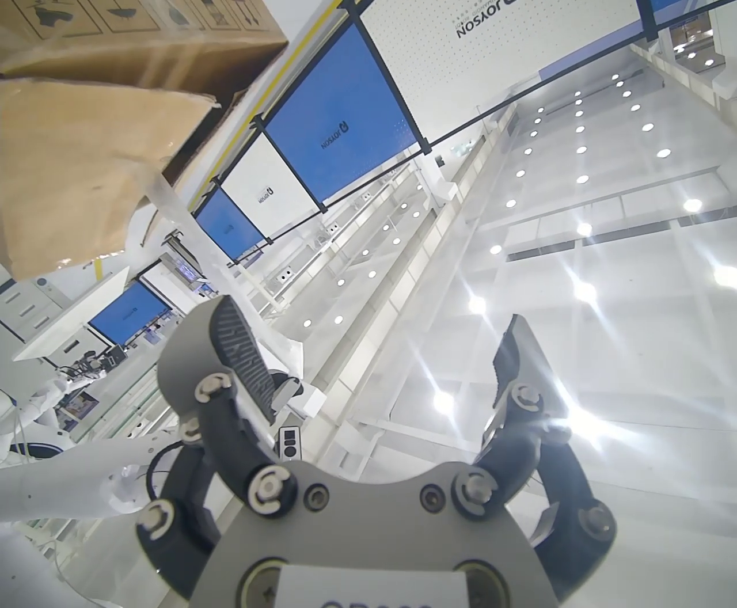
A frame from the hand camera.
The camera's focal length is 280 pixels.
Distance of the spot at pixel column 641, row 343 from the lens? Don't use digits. Eighteen feet.
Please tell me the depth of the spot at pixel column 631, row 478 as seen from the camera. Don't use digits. Fourteen feet.
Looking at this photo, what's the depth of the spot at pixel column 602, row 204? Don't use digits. Twenty-six feet.
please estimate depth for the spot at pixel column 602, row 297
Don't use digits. Twenty-two feet.
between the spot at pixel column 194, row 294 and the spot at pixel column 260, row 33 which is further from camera The spot at pixel column 194, row 294.
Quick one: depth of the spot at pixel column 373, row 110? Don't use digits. Seven feet.
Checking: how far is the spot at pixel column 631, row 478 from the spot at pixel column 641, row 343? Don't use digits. Nine feet.
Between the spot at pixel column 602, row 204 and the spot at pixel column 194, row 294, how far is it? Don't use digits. Thirty-eight feet.
